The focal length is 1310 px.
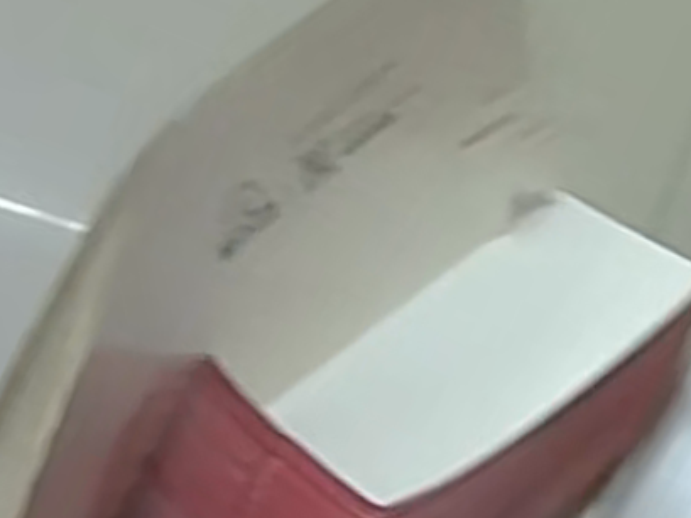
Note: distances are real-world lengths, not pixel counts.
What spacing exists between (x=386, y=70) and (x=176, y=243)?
139mm

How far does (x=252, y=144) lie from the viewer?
56.7cm

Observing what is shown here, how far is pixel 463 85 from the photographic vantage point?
66.6 cm

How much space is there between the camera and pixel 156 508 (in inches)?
23.82

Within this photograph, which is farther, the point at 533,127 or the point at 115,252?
the point at 533,127

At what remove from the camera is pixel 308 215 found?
61.0 cm

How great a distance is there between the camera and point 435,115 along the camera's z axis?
0.657m

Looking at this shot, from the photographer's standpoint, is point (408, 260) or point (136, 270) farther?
point (408, 260)

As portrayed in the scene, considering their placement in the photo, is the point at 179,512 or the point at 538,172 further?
the point at 538,172

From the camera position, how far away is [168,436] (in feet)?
1.978

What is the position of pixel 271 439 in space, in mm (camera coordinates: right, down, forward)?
(-32, 78, 563)

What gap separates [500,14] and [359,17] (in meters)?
0.104

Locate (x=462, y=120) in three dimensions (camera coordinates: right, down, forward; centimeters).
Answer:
(6.0, -7.1, 67.2)

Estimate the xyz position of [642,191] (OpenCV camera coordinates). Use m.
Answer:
(0.178, -0.040, 0.777)

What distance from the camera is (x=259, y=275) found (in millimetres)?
602

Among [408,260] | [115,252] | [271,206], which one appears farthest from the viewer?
[408,260]

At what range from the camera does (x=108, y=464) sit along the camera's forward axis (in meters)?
0.569

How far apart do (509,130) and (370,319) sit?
12.6 cm

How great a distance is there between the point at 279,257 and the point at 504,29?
172 mm

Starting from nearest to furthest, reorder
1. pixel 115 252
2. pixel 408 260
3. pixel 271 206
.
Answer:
pixel 115 252
pixel 271 206
pixel 408 260

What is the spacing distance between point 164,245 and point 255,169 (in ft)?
0.188

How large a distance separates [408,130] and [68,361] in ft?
0.692

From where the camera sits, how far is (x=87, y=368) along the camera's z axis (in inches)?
21.07
